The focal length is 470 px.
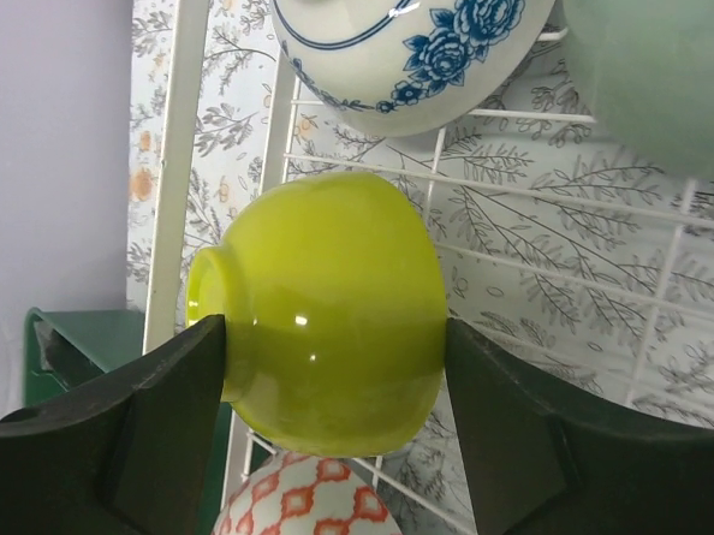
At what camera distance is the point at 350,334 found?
0.13 meters

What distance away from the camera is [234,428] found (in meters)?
0.26

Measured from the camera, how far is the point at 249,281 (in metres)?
0.14

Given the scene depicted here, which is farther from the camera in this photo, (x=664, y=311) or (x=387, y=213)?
(x=664, y=311)

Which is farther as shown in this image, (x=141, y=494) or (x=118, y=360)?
(x=118, y=360)

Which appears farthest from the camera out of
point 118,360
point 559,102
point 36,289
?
point 36,289

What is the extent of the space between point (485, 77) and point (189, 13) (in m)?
0.12

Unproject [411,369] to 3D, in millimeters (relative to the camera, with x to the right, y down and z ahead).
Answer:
(16, 30, 137)

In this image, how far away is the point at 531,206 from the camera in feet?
0.69

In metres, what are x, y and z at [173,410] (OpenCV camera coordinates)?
(-0.040, 0.031, 0.101)

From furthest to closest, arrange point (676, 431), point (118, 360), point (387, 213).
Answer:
point (118, 360)
point (387, 213)
point (676, 431)

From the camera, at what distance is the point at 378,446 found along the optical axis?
144mm

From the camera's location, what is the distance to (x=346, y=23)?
0.499ft

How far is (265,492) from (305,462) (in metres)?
0.02

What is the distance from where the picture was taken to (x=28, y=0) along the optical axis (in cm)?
38.7

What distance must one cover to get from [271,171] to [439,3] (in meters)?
0.12

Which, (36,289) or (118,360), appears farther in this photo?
(36,289)

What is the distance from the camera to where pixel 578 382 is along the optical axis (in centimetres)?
19.9

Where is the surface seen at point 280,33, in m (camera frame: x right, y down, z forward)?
(-0.029, -0.089, 0.178)

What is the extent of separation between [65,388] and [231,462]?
8.12 inches

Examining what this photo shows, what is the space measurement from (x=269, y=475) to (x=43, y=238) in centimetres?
34.1

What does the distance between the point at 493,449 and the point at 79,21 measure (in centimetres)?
50.1

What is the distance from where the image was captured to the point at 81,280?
449mm
